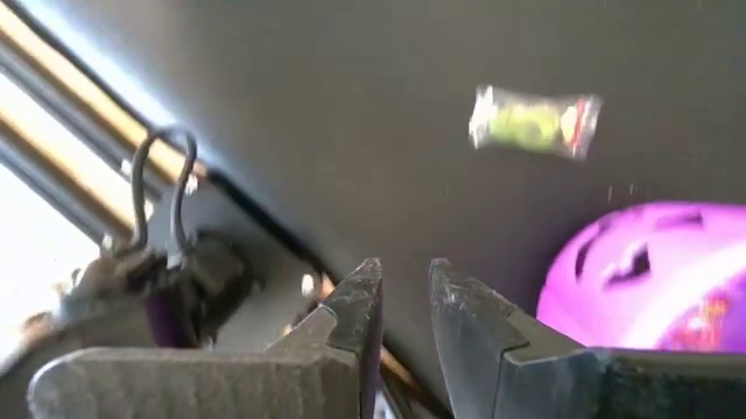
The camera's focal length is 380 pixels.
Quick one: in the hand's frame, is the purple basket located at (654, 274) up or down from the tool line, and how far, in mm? The gripper should go 22 millimeters down.
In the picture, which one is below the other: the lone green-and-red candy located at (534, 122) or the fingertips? In the picture, the fingertips are below the lone green-and-red candy located at (534, 122).
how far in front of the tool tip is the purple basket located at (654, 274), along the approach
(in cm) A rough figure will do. Close to 4 centimeters.
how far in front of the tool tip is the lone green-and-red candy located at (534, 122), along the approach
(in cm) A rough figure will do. Close to 16 centimeters.
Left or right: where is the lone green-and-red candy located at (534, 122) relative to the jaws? Right, that's it.
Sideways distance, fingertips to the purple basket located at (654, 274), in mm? My estimate is 106 millimeters right.
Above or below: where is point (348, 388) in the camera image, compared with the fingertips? Point (348, 388) appears below the fingertips in the camera image.
